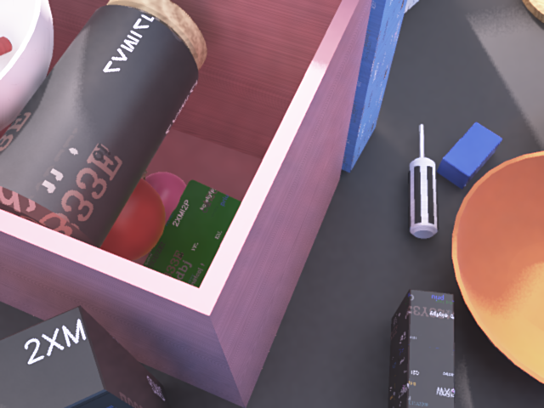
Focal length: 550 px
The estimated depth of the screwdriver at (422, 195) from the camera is 0.438m.
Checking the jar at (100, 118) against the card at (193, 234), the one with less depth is the jar.
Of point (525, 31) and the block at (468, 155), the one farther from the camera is point (525, 31).
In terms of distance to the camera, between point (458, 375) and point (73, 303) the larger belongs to point (458, 375).
